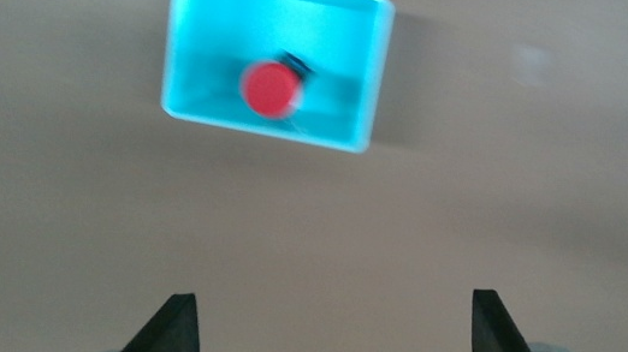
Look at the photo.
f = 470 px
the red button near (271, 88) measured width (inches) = 1.6
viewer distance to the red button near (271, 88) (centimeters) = 32.0
